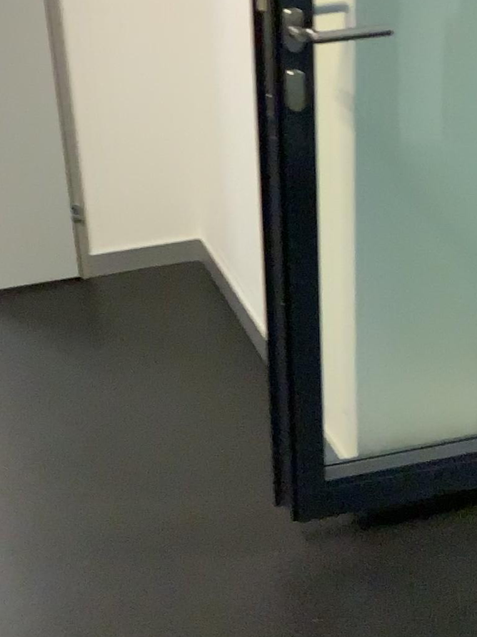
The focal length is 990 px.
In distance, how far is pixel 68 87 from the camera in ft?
9.93

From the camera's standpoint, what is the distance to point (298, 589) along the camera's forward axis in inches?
76.3

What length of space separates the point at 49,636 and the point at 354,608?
0.56 meters

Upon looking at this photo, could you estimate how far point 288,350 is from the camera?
189 cm

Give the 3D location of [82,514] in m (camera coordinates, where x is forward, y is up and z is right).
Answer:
(2.19, -0.42, -0.34)

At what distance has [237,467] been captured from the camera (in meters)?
2.30

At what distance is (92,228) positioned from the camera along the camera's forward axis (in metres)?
3.29

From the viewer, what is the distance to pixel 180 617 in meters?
1.90

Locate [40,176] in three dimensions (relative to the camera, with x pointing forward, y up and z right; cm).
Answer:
(314, 45, -64)

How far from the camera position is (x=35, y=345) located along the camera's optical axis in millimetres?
2881

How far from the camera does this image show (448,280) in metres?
2.02

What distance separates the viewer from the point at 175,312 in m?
2.99

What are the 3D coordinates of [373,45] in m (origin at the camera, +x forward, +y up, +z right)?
(1.74, 0.49, 0.24)
